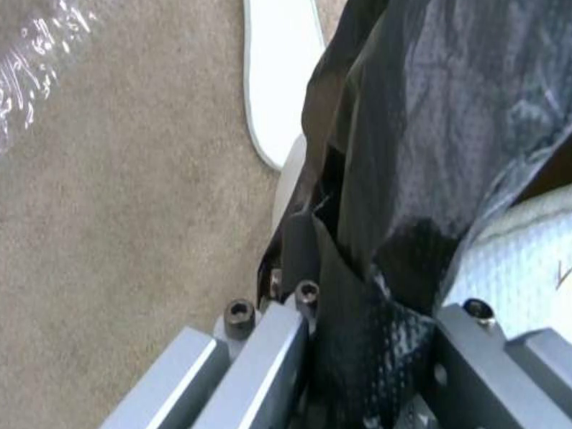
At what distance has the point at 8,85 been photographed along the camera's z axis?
0.33 meters

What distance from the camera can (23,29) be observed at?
333 mm

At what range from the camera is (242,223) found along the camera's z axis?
45.1 centimetres

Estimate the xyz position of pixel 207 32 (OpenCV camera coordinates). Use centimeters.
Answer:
(-9.6, -16.7, 43.1)

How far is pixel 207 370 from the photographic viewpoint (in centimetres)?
8.1

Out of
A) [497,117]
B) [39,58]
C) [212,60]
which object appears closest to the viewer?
[497,117]

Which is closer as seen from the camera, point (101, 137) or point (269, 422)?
point (269, 422)

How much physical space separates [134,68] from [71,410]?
0.880 feet

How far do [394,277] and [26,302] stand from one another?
368 mm

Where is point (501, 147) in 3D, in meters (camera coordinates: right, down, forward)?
(0.041, -0.009, 0.064)

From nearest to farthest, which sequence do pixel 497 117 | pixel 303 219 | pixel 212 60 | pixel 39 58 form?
pixel 497 117, pixel 303 219, pixel 39 58, pixel 212 60

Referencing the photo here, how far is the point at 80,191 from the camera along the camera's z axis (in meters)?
0.36

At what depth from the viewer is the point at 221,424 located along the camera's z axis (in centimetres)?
6.6

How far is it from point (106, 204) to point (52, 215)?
0.156 feet

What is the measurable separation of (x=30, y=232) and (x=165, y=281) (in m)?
0.13

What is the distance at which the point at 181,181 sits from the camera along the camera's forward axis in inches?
16.18

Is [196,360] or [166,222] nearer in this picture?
[196,360]

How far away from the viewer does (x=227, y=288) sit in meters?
0.44

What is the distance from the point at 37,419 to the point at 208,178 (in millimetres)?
241

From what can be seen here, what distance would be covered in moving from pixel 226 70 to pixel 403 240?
0.41 meters

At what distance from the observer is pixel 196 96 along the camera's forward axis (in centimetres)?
42.3

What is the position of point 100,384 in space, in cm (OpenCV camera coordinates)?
(-18.7, 12.9, 36.0)
